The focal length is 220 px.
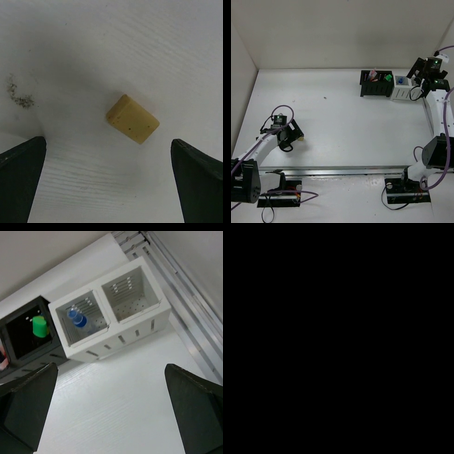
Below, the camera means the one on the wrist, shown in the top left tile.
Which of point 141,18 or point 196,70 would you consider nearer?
point 141,18

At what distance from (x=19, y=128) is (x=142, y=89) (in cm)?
8.5

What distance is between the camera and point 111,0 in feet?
0.41

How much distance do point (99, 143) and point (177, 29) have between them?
9.5 cm

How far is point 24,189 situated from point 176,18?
0.13 meters

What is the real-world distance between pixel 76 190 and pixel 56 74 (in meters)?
0.10

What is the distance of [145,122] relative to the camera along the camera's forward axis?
0.15 m

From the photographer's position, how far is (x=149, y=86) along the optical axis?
0.16 meters

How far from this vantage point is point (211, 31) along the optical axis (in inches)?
5.97

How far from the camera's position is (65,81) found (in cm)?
13.8

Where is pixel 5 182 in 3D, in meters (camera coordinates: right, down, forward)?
(-0.046, 0.031, 0.096)

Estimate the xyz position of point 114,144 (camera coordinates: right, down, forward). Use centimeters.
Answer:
(0.3, 2.5, 17.0)

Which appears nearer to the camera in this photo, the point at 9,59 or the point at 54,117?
the point at 9,59

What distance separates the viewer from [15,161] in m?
0.11

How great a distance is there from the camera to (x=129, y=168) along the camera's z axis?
18.6 centimetres

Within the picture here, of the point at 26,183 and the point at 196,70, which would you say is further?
the point at 196,70

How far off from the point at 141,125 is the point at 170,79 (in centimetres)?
3.9

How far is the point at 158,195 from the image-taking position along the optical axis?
8.39 inches

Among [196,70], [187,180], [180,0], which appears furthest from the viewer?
[196,70]

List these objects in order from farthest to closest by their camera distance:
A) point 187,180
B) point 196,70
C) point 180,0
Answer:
point 196,70
point 180,0
point 187,180

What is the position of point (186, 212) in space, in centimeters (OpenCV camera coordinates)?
(4.0, 5.3, 11.5)

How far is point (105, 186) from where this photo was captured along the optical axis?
0.613 feet
